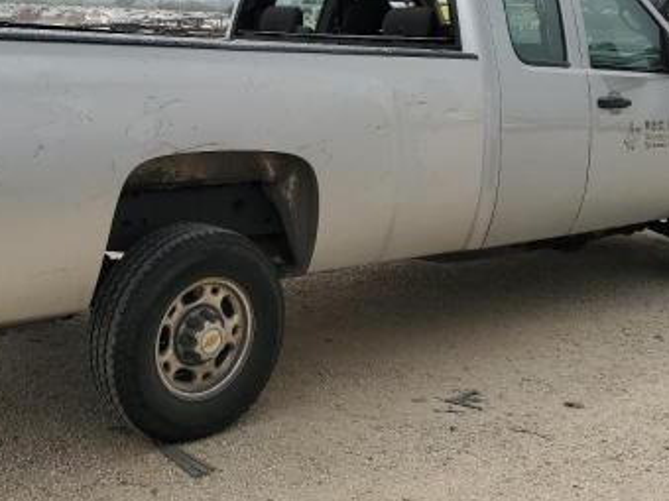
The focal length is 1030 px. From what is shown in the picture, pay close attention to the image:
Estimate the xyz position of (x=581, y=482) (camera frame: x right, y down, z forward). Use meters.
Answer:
(0.83, 0.78, 3.66)

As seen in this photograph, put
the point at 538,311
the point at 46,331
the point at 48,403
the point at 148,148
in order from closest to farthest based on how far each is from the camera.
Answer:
the point at 148,148
the point at 48,403
the point at 46,331
the point at 538,311

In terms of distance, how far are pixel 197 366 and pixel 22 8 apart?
3.33 metres

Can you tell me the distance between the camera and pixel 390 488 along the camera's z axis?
139 inches

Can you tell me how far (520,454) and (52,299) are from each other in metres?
1.77

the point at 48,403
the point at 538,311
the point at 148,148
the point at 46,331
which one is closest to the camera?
the point at 148,148

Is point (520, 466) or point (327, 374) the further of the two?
point (327, 374)

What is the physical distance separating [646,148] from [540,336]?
3.81ft

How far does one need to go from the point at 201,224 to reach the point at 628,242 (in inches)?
190

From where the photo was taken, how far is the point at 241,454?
372cm

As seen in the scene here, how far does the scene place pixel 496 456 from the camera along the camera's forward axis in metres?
3.83

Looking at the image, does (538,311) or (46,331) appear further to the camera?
(538,311)

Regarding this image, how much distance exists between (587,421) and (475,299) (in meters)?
1.83

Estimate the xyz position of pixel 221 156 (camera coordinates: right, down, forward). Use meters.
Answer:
(-0.42, -0.35, 3.80)

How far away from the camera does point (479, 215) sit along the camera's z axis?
4644mm

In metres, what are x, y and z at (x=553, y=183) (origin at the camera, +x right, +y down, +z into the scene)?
(1.03, -0.32, 4.98)

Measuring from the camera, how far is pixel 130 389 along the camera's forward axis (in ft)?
11.4

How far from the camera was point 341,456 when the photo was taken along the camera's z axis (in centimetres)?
376

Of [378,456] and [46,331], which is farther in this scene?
[46,331]

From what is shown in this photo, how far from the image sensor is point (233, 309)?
3824 millimetres

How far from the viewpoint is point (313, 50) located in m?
3.87

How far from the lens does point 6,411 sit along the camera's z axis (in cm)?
398

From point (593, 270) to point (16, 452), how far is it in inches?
169
